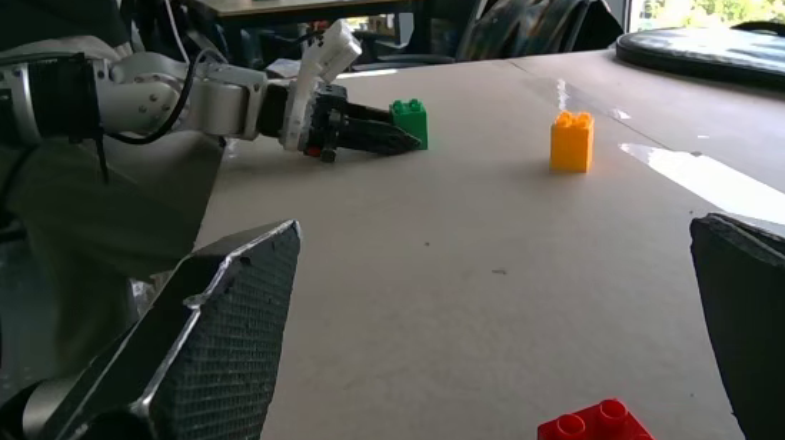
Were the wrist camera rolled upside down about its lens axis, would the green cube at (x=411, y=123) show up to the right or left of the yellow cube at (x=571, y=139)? right
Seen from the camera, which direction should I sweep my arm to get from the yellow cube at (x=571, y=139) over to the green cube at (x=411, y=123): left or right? left
